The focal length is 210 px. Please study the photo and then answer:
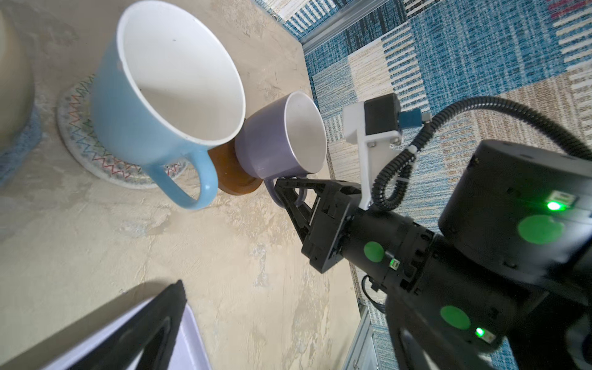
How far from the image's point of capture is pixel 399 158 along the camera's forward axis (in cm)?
16.6

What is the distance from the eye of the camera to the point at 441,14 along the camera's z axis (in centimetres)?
43.7

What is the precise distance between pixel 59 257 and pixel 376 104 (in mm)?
263

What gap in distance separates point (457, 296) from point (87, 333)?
256 mm

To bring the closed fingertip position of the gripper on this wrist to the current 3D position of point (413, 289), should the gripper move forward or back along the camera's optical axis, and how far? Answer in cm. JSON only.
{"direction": "forward", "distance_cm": 5.1}

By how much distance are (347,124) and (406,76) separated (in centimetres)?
41.6

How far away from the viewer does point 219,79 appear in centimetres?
16.7

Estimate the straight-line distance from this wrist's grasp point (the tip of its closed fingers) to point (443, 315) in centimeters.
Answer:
11.8

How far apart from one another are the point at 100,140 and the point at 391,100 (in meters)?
0.236

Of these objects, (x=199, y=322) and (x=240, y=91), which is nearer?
(x=240, y=91)

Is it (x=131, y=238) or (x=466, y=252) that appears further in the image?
(x=131, y=238)

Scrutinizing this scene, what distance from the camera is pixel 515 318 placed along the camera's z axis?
121mm

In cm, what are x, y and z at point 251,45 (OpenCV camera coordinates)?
(-6.0, -22.7, 37.6)

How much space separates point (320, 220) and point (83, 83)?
0.222 metres

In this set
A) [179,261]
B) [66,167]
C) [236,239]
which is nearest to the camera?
[66,167]

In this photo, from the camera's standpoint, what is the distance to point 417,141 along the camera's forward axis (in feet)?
0.539

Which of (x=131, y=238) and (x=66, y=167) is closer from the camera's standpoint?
(x=66, y=167)

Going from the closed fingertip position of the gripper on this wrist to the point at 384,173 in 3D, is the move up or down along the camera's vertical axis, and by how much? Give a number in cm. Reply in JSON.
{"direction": "up", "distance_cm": 5.5}

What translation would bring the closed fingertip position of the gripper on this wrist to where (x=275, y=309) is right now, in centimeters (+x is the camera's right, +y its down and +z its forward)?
(-1.2, 12.7, 20.7)

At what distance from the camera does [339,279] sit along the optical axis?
48.3 cm

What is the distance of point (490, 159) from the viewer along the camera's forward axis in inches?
4.51

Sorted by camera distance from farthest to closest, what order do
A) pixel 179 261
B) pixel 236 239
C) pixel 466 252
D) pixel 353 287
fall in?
pixel 353 287 → pixel 236 239 → pixel 179 261 → pixel 466 252

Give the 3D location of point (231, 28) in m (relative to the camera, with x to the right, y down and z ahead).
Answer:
(-0.087, -0.232, 0.342)

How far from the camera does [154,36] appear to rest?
13.7 centimetres

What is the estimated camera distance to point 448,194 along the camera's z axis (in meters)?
0.458

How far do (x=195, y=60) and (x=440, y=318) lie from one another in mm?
244

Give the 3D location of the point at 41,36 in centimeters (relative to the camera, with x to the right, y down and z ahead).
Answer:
(-18.7, -10.2, 15.8)
